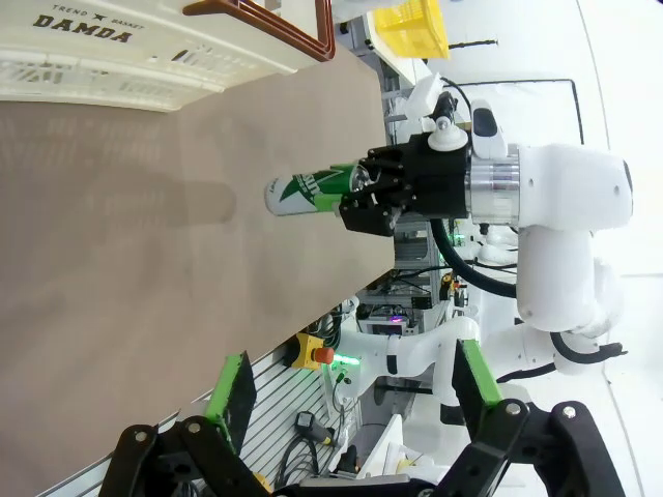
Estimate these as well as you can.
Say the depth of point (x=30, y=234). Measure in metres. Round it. 0.24
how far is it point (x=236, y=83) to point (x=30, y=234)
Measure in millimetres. 236
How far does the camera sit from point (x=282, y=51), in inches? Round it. 10
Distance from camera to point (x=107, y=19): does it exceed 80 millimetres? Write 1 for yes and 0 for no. 1
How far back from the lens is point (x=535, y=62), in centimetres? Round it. 338
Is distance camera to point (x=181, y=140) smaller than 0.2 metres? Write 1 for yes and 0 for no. 0
